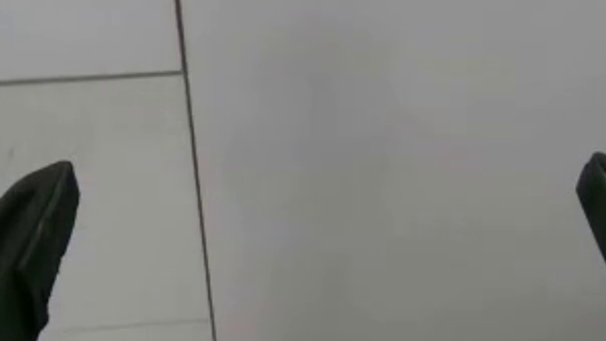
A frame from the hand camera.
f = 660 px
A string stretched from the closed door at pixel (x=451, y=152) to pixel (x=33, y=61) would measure 26.5 cm.
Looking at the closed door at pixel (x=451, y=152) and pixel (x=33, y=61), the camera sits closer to pixel (x=33, y=61).
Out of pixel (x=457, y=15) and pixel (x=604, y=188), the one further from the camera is pixel (x=457, y=15).
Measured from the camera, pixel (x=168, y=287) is 48.7 cm away.
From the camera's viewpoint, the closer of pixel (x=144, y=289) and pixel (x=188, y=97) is pixel (x=188, y=97).
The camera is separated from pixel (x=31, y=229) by 10.7 cm.
